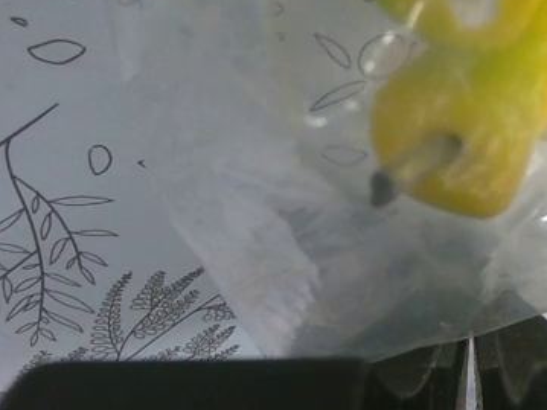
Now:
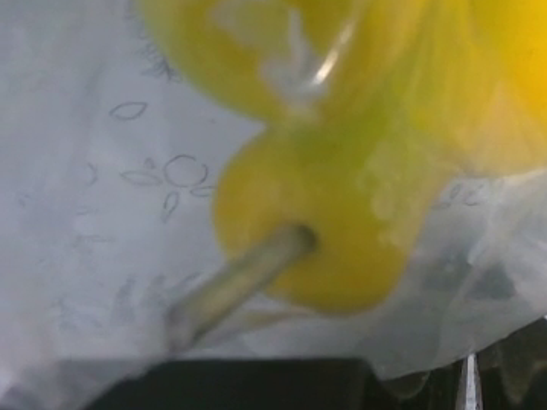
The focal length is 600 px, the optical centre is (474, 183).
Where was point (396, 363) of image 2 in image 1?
on the gripper
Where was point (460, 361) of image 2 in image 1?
on the gripper
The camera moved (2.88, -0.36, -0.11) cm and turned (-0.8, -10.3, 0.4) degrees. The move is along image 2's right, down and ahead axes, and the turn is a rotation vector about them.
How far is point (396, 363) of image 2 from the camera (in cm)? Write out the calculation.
Match in image 1: it moves with the camera, so can't triangulate
Depth ≈ 7.7 cm
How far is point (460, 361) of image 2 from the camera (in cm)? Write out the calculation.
Match in image 1: it moves with the camera, so can't triangulate
Depth ≈ 8.2 cm
